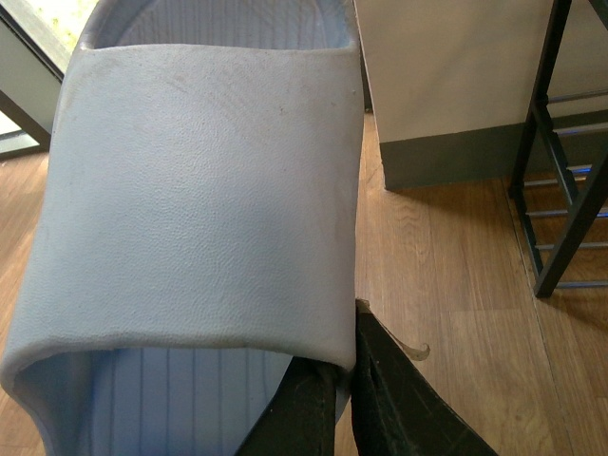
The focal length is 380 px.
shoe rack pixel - x=550, y=142
